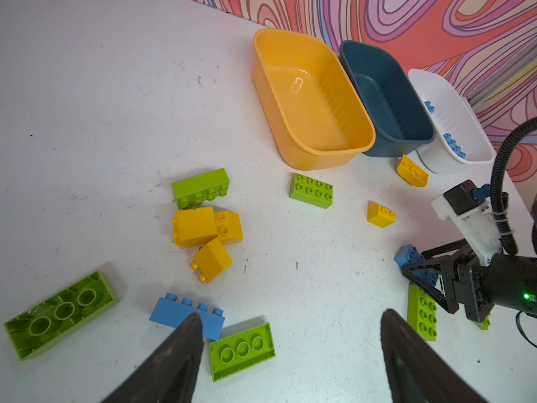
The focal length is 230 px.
**For a loop over y counting down from height-1 in top-left-origin pixel coordinates, which is reached first, the green lego @ (46, 323) or the blue lego @ (406, 256)?**
the green lego

**If a background remover erased everything farther away than the nearer of the green brick @ (245, 349) and the blue lego @ (406, 256), would the green brick @ (245, 349) be erased?**
no

**Would you agree or disagree with calling it a mistake to say the blue lego @ (406, 256) is right of the gripper from the camera's view?**
disagree

**Which way does the green brick @ (245, 349) slide in the picture if it's pulled away from the blue lego @ (406, 256), right or left?**
left

**Which word, right or left, makes 'the green lego @ (46, 323) is not to the ___ of the gripper' false from the camera's view?**
left

**Suppose the picture is reflected across a vertical line. Would the green lego @ (46, 323) then sit to the right or left of the green brick @ (245, 349)?**
right

